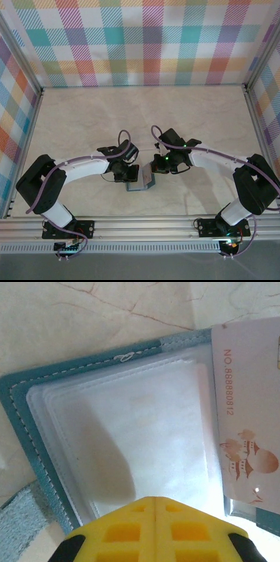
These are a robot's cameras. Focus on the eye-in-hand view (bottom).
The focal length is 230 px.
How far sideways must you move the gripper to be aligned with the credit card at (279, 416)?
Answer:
For the credit card at (279, 416): 1.8 inches to the right.
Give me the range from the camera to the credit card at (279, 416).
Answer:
Looks like 3.3 inches.
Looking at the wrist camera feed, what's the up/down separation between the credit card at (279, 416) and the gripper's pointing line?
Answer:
Estimate: 1.5 inches up.
